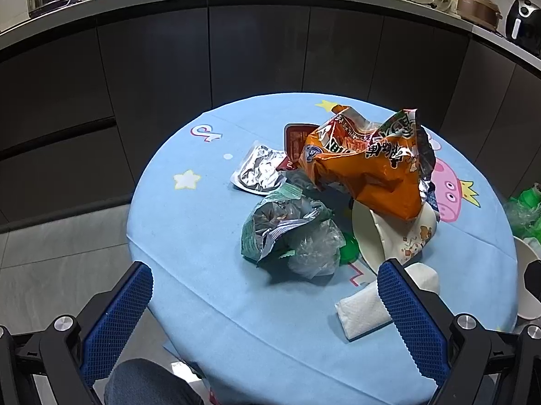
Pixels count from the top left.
How much is the distance from the silver foil packet seen at (257, 176) to the white tissue seen at (362, 313) (meters)?
Answer: 0.209 metres
Can I get the width of the silver foil packet seen at (257, 176) (meters)?
Answer: 0.064 metres
Which is the closer of the two, the silver foil packet seen at (257, 176) or the orange snack bag seen at (375, 160)?
Answer: the orange snack bag
If I'm looking through this camera, how far away is the white tissue seen at (362, 313) (meters)?
Answer: 0.218 metres
